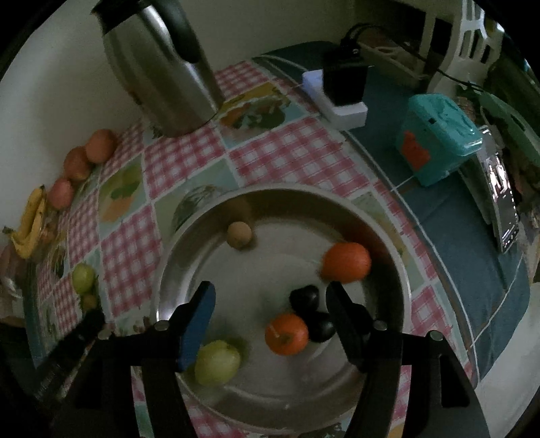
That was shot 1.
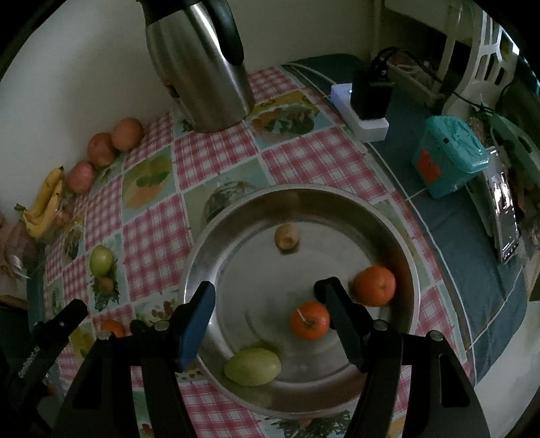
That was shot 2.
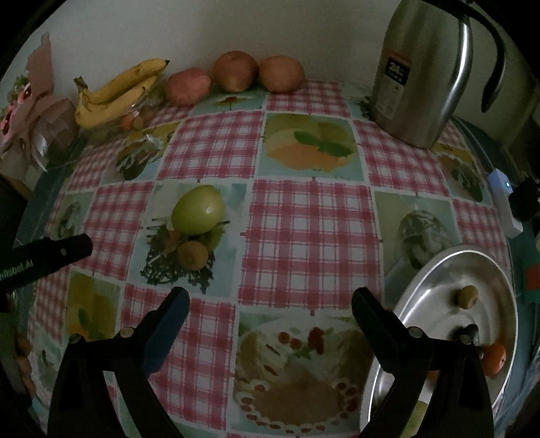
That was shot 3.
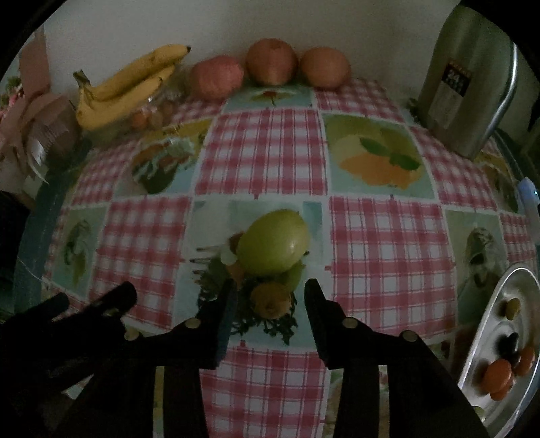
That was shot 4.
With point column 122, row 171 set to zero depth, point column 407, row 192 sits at -2.1 inches.
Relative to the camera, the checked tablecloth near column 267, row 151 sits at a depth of 7.6 inches.
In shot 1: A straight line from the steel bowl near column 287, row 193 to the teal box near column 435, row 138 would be 6.2 inches long.
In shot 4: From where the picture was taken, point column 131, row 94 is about 7.6 inches away.
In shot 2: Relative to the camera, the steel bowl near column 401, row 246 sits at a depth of 6.5 inches.
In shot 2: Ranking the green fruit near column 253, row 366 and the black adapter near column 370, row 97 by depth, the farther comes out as the black adapter.
